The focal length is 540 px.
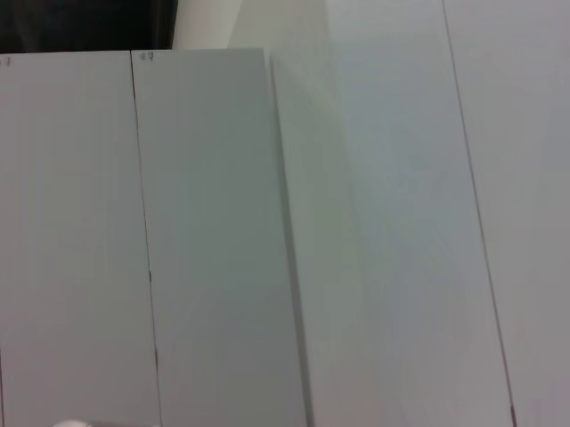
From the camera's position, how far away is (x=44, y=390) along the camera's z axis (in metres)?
1.30

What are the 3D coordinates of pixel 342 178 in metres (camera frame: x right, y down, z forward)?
(0.092, -0.066, 0.963)

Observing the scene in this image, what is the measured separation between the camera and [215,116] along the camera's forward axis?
54.55 inches

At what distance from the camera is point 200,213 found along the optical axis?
1.35 meters

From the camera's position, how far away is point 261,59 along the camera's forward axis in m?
1.42

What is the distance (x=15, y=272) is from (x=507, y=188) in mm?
1173

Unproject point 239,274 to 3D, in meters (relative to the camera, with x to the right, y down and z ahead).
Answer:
(-0.129, 0.147, 1.338)

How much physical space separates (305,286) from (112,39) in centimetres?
332.8

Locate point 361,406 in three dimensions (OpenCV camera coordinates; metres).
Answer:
(0.126, 0.346, 0.978)

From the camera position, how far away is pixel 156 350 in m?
1.31

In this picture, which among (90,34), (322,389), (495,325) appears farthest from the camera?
(90,34)

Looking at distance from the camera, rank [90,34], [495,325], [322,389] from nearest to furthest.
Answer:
[495,325] < [322,389] < [90,34]

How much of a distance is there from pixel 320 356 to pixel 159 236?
1.625 feet

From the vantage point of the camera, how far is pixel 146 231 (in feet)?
4.40

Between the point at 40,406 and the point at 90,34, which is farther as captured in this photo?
the point at 90,34

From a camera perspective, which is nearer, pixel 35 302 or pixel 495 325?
pixel 495 325

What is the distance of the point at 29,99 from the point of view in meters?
1.35

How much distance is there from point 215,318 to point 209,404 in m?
0.20

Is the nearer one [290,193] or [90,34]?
[290,193]

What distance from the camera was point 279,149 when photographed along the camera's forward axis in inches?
53.55

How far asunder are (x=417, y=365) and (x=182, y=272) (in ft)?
2.38

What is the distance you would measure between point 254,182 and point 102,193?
1.226 feet

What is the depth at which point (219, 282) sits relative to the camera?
1335 mm
